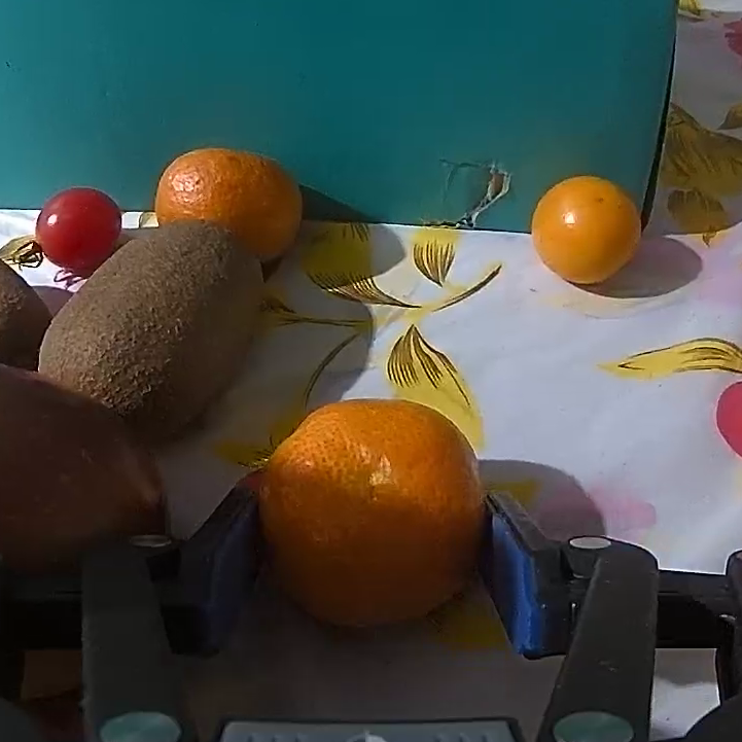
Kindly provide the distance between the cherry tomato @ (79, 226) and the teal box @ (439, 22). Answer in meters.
0.128

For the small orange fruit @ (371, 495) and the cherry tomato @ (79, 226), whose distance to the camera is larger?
cherry tomato

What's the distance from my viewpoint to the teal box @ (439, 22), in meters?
0.202

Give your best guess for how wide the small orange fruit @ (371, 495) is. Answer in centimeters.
3.7

